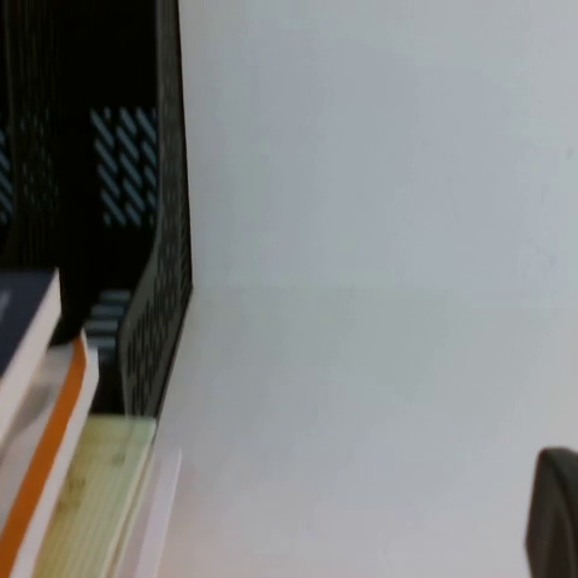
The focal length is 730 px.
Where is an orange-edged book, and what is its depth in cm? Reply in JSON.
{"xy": [0, 544], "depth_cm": 22.7}
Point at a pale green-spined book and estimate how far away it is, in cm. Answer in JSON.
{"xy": [104, 476], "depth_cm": 29.4}
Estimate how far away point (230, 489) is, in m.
0.405
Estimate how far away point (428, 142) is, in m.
0.558
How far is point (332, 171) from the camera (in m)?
0.567
